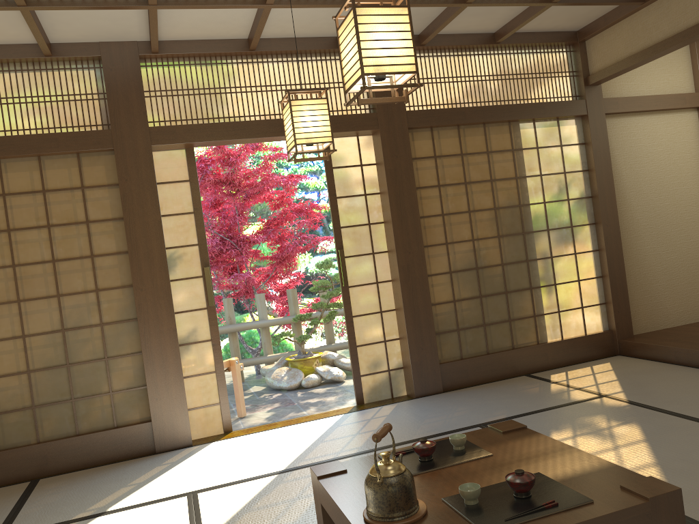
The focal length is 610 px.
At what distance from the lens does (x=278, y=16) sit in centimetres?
433

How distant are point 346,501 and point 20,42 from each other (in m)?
3.83

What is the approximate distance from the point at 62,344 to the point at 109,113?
168 cm

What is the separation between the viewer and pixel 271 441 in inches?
169

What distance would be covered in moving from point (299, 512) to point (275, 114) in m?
3.02

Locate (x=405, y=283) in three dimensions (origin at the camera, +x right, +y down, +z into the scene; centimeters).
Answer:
(46, 18, 498)

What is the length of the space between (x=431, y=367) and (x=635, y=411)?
1631 millimetres

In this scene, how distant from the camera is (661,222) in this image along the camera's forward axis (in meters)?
5.84

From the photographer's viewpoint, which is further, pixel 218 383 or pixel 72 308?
pixel 218 383

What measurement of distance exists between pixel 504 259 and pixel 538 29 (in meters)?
2.06

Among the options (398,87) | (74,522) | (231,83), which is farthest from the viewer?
(231,83)

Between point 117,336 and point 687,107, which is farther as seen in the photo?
point 687,107

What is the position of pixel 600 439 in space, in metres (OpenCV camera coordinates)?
(1.43, 1.01, 3.46)

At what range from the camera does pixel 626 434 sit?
11.4 ft

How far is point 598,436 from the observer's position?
351 centimetres

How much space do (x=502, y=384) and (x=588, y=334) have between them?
1.11m

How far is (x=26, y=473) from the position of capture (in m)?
4.17

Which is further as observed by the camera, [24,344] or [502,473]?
[24,344]

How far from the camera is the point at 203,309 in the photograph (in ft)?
15.4

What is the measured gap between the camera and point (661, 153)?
19.2ft

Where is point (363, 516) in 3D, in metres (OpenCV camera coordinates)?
(0.05, 0.86, 2.04)

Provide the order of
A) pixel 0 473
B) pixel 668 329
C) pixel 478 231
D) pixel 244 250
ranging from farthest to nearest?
1. pixel 244 250
2. pixel 668 329
3. pixel 478 231
4. pixel 0 473

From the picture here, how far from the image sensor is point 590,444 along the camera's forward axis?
3.40 metres
